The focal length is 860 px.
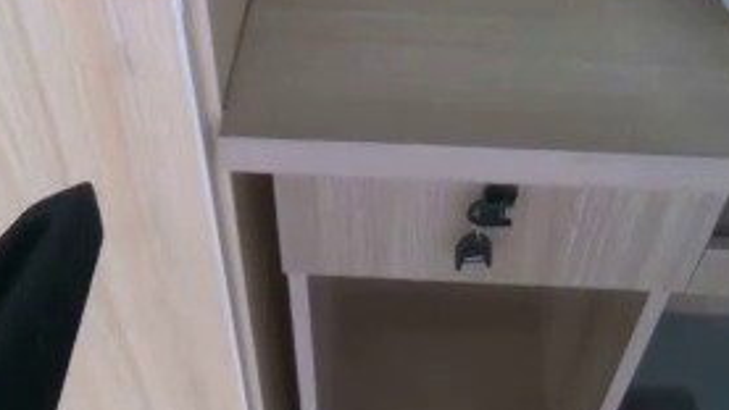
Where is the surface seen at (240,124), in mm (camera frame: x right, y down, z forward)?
(-73, -46, 507)

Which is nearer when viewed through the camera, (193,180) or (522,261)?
(193,180)

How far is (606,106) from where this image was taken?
527 millimetres

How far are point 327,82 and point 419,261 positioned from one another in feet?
0.448

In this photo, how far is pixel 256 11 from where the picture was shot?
22.83 inches

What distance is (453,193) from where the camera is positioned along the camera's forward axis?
53.2cm

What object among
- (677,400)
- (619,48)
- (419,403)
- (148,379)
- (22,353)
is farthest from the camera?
(677,400)

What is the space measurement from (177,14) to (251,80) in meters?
0.099

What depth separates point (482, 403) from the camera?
3.246ft

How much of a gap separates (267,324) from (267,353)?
0.031 metres

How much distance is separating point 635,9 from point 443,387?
21.32 inches

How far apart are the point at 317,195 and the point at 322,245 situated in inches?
1.99

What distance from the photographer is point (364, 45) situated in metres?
0.559

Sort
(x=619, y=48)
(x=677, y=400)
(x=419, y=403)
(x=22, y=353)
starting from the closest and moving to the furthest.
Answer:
(x=22, y=353), (x=619, y=48), (x=419, y=403), (x=677, y=400)

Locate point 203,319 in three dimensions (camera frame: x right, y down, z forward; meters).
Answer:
(-0.116, 0.084, 0.621)

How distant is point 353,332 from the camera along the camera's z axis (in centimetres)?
104.2

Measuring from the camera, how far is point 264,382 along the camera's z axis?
69.5 centimetres

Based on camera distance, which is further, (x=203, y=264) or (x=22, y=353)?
(x=203, y=264)

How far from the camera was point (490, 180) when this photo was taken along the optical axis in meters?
0.509

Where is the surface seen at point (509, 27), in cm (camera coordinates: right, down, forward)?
(9.4, -11.5, 57.5)

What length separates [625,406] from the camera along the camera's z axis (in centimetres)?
107.6

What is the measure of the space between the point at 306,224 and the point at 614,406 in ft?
1.136

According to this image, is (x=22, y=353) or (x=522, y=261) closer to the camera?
(x=22, y=353)
